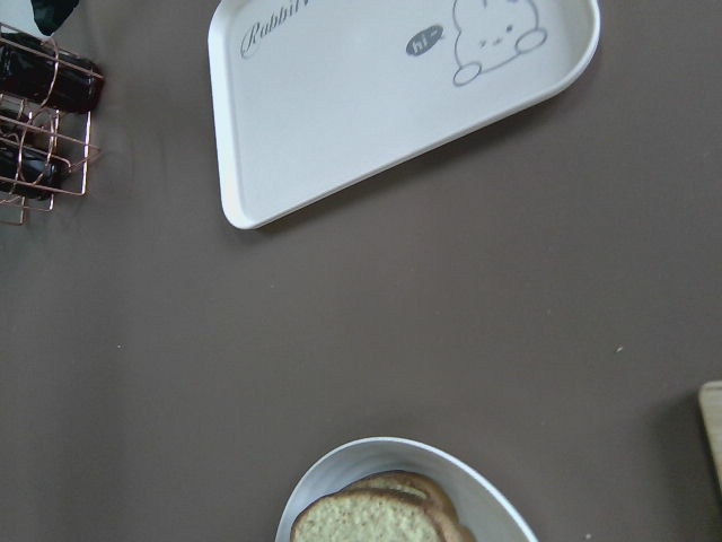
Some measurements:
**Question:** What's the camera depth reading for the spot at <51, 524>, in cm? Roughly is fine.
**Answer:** 60 cm

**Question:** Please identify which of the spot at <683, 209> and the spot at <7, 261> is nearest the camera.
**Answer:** the spot at <683, 209>

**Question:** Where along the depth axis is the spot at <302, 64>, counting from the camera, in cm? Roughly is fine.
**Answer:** 42 cm

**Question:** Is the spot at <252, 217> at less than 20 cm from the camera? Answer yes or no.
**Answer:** no

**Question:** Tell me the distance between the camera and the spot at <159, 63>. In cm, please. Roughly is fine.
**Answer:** 55 cm

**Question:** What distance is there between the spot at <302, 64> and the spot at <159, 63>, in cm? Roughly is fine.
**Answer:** 22 cm

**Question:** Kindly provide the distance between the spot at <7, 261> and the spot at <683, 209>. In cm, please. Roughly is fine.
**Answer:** 83 cm

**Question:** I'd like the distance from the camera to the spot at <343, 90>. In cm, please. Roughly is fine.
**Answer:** 39 cm

